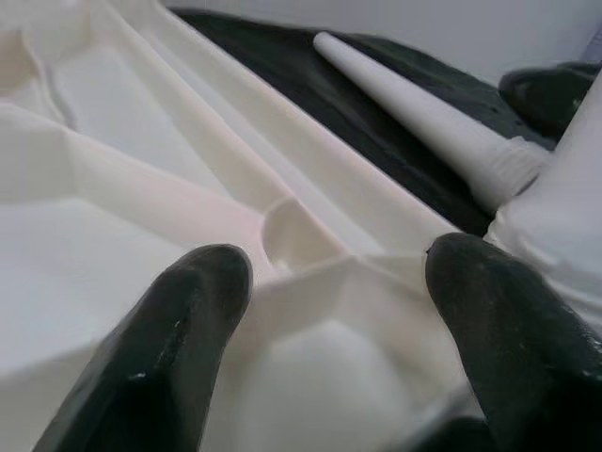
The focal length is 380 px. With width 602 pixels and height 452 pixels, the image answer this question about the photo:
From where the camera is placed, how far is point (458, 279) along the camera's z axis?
0.278 feet

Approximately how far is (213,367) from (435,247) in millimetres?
60

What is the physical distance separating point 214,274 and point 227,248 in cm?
1.8

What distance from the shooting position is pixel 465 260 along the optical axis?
8.2cm

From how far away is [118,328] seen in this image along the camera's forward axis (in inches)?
2.53

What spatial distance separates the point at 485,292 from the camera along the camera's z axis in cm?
7.3

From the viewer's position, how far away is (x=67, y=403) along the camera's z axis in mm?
56

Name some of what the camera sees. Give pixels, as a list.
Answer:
- socket (291,231)

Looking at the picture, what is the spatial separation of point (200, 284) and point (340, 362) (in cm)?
7.1

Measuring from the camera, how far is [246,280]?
0.334ft

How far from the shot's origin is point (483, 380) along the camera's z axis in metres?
0.07

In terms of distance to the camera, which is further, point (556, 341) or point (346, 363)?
point (346, 363)

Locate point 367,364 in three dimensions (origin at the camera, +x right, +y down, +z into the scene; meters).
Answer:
(0.021, 0.047, 0.125)

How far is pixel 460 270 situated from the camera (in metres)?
0.08

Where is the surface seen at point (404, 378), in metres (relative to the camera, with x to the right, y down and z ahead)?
(0.032, 0.050, 0.122)
